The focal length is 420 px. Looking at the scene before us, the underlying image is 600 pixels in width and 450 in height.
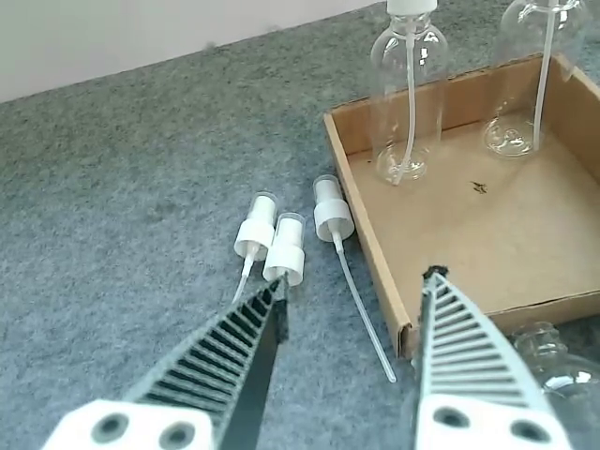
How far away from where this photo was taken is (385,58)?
0.217 meters

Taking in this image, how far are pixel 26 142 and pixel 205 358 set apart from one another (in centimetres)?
38.1

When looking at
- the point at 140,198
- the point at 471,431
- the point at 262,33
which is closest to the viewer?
the point at 471,431

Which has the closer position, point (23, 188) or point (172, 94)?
point (23, 188)

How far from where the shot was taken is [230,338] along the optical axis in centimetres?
10.3

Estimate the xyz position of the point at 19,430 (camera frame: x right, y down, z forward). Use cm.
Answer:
(-15.2, 11.2, 22.8)

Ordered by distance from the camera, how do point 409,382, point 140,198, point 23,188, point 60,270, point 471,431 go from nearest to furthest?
point 471,431, point 409,382, point 60,270, point 140,198, point 23,188

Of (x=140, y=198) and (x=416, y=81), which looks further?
(x=140, y=198)

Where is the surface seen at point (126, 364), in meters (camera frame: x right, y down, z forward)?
(-0.098, 0.079, 0.239)

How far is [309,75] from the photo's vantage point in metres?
0.368

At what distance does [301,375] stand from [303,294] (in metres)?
0.046

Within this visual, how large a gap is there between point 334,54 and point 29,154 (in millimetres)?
283

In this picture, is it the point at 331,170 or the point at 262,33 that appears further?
the point at 262,33

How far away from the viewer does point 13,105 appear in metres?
0.426

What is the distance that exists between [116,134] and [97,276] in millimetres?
144

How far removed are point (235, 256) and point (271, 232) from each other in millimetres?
31

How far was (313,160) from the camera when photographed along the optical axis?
1.008ft

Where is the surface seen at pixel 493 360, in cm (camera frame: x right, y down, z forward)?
(4.3, 3.0, 9.5)

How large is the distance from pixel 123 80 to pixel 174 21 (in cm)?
7.7

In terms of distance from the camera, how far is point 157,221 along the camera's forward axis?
299mm

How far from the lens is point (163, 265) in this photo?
27.6 cm

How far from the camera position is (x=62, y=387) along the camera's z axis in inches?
9.38

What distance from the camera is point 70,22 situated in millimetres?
388
